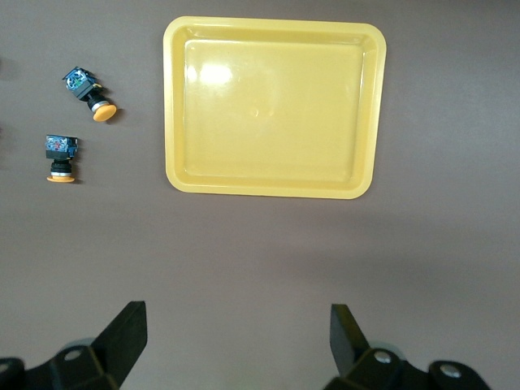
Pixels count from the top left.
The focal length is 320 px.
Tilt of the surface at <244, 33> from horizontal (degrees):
67°
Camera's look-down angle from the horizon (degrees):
78°
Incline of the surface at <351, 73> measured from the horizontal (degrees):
1°
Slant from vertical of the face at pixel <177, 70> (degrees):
28°
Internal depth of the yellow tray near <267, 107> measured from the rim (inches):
1.1 in
